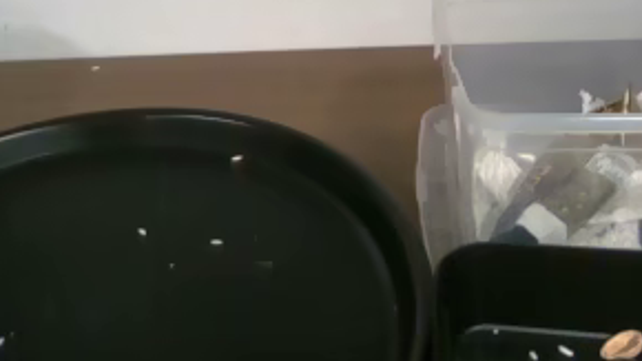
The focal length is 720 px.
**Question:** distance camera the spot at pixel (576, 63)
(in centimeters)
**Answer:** 53.6

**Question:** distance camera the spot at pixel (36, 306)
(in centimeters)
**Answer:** 36.2

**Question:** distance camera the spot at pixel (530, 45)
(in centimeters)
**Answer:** 59.3

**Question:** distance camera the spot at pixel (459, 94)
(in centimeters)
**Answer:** 31.7

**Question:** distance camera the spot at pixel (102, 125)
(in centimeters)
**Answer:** 48.8

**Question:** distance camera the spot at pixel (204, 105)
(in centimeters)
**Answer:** 54.8

